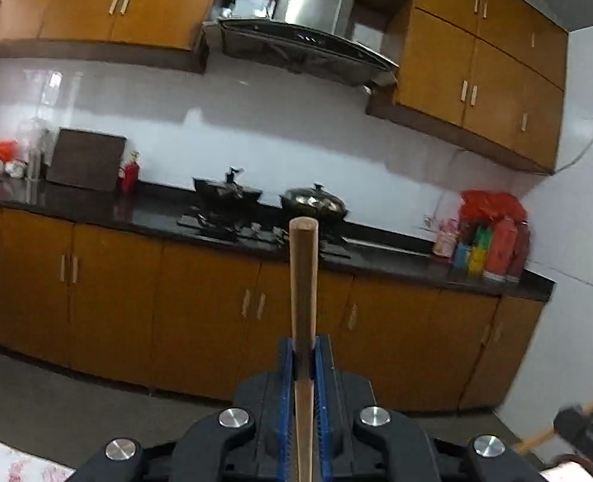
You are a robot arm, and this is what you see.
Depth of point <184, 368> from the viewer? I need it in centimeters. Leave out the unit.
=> 141.7
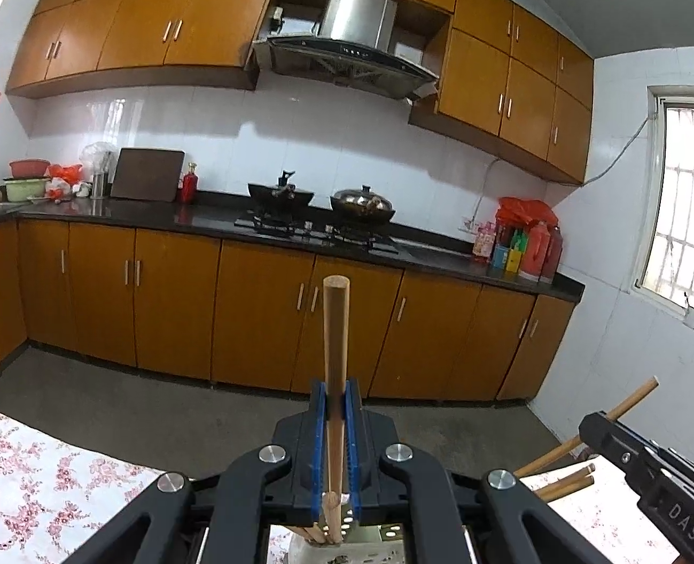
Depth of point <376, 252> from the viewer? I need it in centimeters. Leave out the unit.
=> 138.3
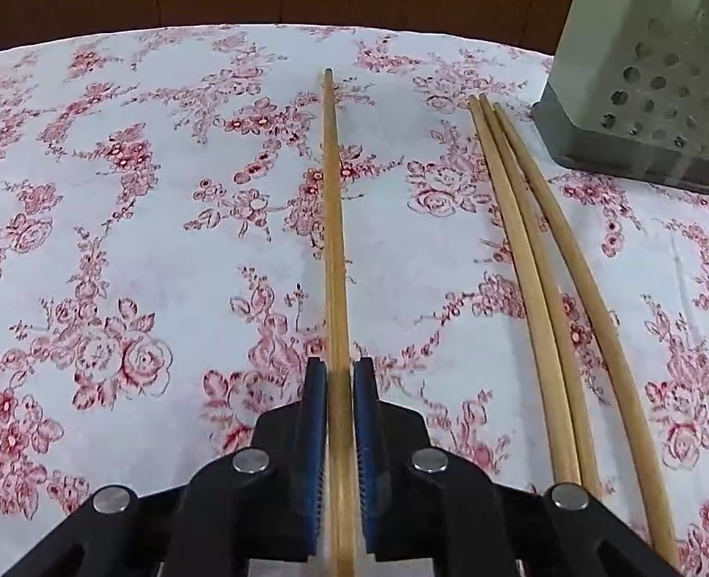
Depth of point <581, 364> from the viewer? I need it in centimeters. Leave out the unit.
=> 14.3
